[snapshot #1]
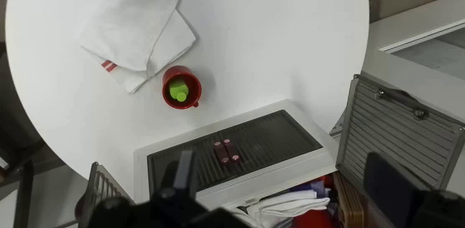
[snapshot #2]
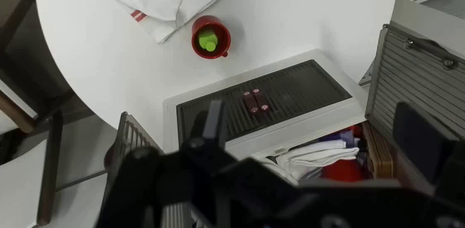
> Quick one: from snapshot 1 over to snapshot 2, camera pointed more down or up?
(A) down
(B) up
(A)
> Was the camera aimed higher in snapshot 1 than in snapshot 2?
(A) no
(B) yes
(B)
